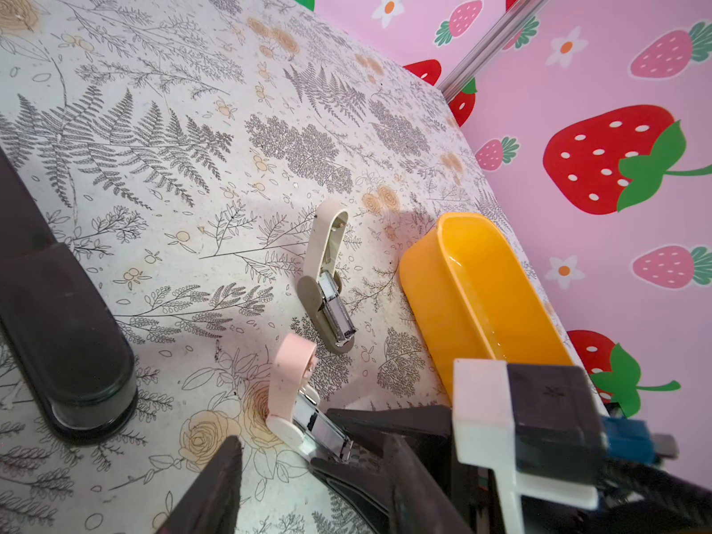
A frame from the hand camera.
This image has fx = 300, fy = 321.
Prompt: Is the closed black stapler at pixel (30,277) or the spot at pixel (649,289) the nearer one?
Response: The closed black stapler at pixel (30,277)

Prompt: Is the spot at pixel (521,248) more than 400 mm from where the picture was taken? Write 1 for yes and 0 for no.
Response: 1

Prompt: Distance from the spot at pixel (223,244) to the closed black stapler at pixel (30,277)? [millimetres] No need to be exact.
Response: ~124 mm

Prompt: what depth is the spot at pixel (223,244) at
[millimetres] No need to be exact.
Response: ~215 mm

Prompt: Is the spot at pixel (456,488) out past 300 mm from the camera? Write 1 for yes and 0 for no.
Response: 0

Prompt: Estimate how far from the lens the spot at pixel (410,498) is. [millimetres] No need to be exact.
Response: ~70 mm

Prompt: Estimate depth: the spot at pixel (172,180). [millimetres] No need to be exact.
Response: ~208 mm

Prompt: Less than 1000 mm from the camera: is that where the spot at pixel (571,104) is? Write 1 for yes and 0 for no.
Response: 1

